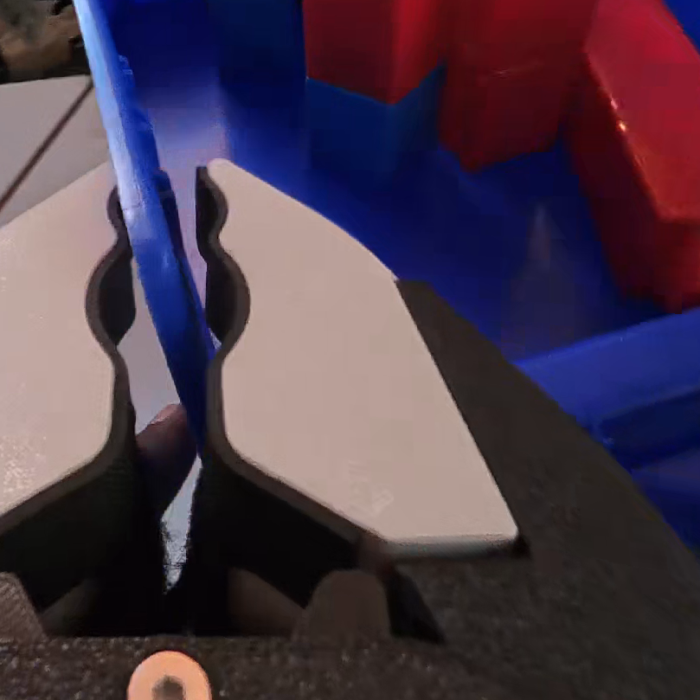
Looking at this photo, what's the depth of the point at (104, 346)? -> Approx. 8.2 cm
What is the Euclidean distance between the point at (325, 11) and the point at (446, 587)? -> Approx. 16.4 cm
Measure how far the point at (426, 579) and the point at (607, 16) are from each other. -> Approx. 21.7 cm
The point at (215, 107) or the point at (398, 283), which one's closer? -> The point at (398, 283)
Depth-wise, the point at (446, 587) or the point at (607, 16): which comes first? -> The point at (446, 587)
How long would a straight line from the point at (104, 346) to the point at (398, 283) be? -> Approx. 4.1 cm
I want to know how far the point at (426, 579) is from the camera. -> Approx. 7.0 cm
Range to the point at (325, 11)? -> Approx. 18.6 cm
